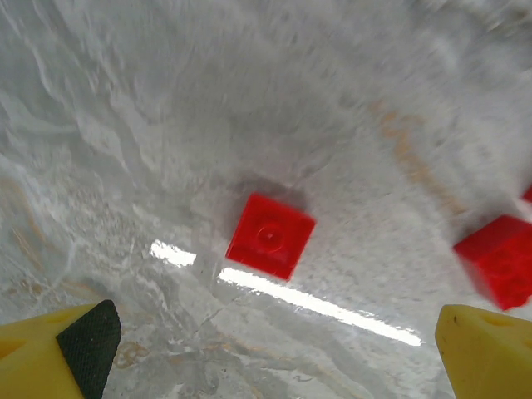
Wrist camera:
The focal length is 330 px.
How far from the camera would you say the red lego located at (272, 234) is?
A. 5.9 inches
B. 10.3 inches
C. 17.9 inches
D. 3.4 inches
A. 5.9 inches
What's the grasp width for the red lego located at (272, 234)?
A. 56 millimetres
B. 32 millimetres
B. 32 millimetres
